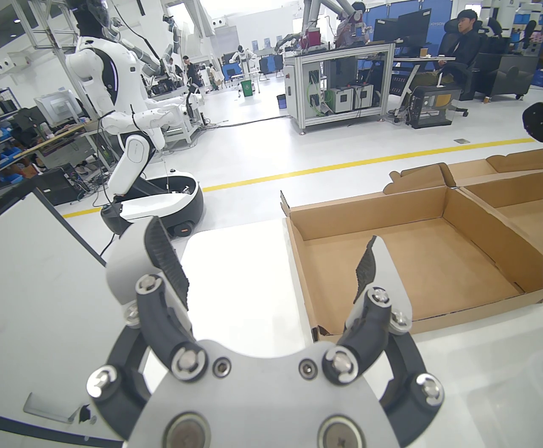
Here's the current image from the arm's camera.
- How far from the camera would you say pixel (266, 51) is?
A) 16.9 feet
B) 10.2 feet
- A) 16.9 feet
- Estimate the distance from the camera to the metal equipment rack seen at (339, 81).
A) 12.7 feet
B) 9.1 feet
- B) 9.1 feet
- Find the depth of the green bin seen at (246, 88).
A) 151.9 feet
B) 74.4 feet
C) 36.4 feet
D) 17.8 feet
- D) 17.8 feet
- I want to know how far pixel (199, 33) is from the camera.
A) 41.4 feet
B) 24.8 feet
C) 14.9 feet
D) 69.0 feet
- C) 14.9 feet
